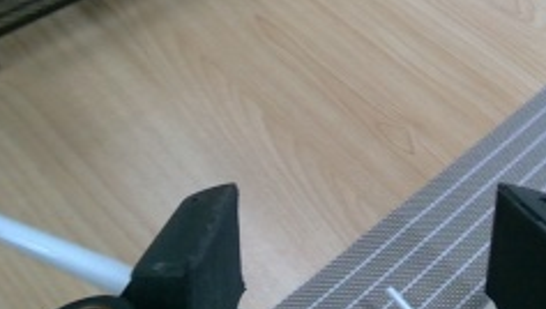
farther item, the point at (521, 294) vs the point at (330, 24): The point at (330, 24)
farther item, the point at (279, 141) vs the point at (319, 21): The point at (319, 21)
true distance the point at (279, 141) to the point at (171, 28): 122 mm
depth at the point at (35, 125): 322 mm
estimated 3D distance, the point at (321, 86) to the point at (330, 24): 61 mm
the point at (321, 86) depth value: 341 mm
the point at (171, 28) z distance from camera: 369 mm
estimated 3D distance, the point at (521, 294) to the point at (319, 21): 317 mm
